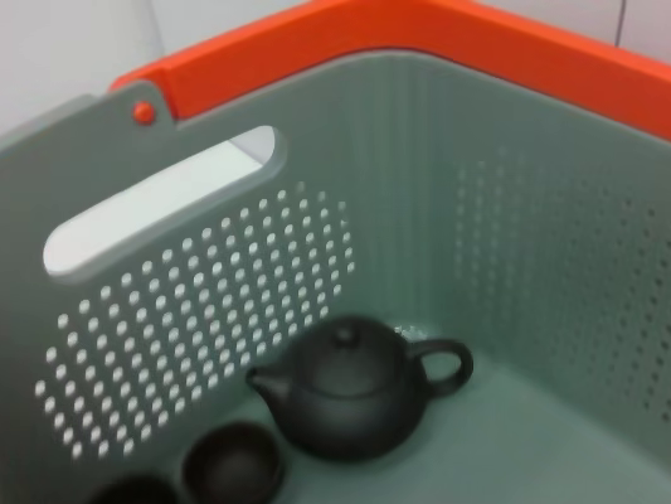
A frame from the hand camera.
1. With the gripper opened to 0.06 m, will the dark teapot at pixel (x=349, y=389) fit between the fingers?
no
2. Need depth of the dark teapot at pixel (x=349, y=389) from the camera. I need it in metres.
It's 0.391 m away.
